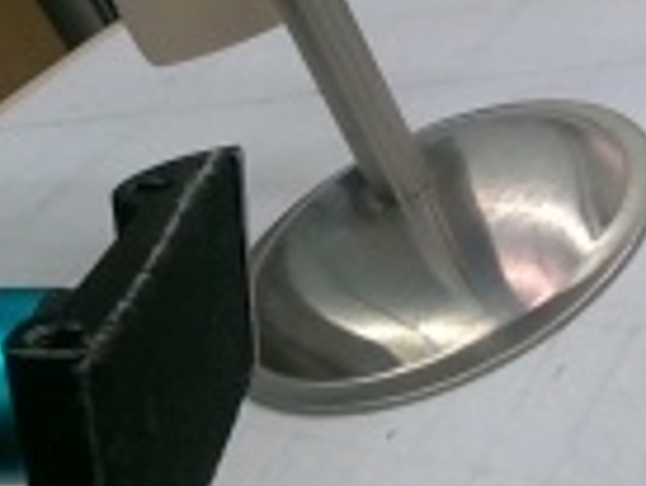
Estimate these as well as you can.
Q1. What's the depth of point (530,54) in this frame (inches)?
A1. 15.5 in.

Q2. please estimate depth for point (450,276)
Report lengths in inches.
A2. 11.1 in.

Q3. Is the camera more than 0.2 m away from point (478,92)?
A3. Yes.

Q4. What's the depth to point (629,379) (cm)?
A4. 22.6 cm.

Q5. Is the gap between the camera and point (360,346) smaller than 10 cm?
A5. No.

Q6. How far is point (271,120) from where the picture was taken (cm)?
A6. 46.7 cm.

